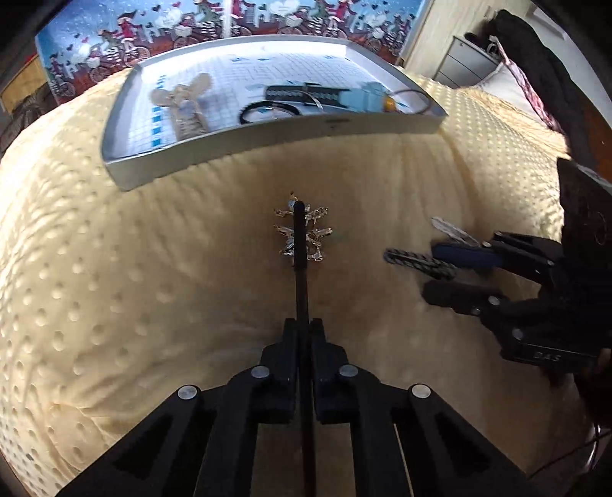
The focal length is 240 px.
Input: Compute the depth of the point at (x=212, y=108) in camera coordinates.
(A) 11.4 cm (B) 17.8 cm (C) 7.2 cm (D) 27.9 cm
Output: (B) 17.8 cm
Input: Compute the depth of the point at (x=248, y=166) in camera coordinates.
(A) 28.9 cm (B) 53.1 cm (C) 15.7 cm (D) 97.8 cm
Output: (C) 15.7 cm
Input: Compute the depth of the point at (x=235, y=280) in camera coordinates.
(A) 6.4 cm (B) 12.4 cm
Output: (B) 12.4 cm
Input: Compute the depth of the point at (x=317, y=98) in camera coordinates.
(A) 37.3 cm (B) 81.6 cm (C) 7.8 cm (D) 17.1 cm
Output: (D) 17.1 cm
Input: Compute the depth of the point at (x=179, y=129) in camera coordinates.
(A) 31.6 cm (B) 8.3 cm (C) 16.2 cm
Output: (C) 16.2 cm
